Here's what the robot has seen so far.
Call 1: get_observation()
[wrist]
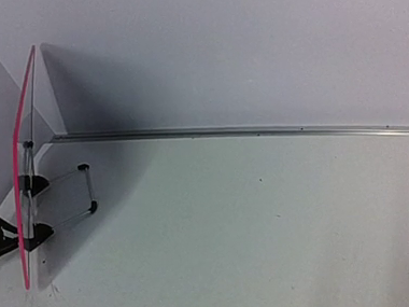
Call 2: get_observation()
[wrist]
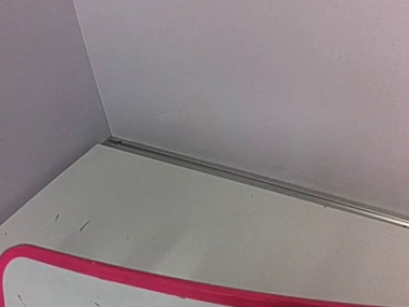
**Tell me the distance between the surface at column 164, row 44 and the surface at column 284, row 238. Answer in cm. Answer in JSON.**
{"result_cm": 35.7}

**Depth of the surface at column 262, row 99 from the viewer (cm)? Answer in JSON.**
{"result_cm": 54.7}

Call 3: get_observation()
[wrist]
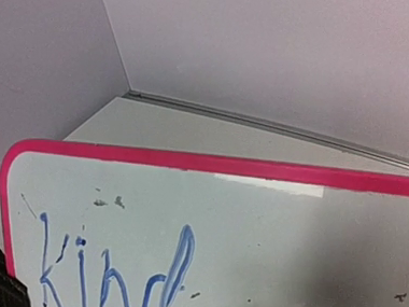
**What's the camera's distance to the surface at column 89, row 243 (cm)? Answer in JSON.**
{"result_cm": 15.6}

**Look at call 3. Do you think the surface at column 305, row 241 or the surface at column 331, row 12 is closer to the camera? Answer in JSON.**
{"result": "surface at column 305, row 241"}

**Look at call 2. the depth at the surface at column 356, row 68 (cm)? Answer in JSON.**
{"result_cm": 43.7}

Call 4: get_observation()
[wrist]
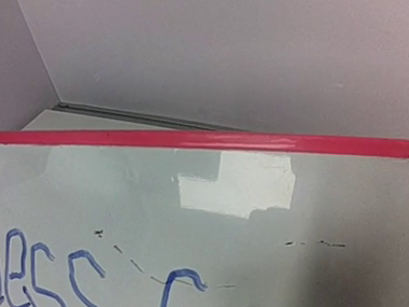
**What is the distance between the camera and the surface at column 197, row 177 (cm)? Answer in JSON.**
{"result_cm": 13.3}

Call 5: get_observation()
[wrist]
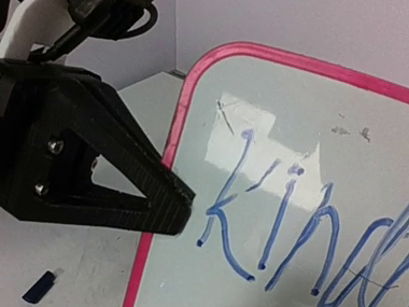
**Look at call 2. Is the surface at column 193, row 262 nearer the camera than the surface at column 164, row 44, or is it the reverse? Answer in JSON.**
{"result": "surface at column 193, row 262"}

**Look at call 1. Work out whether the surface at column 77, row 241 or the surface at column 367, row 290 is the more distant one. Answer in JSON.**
{"result": "surface at column 77, row 241"}

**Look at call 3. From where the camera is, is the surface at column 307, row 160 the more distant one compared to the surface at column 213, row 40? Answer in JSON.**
{"result": false}

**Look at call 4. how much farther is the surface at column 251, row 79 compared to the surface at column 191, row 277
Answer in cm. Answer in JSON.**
{"result_cm": 40.5}

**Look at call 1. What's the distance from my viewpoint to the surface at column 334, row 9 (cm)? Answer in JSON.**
{"result_cm": 47.2}

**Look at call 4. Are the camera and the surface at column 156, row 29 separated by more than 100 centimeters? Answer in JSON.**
{"result": false}

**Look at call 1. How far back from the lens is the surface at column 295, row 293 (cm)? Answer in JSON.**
{"result_cm": 42.7}

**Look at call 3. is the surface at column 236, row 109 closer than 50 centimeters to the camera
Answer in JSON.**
{"result": false}

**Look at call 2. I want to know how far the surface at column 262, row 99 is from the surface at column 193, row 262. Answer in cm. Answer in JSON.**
{"result_cm": 25.6}

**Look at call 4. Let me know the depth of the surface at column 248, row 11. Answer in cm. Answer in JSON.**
{"result_cm": 46.9}

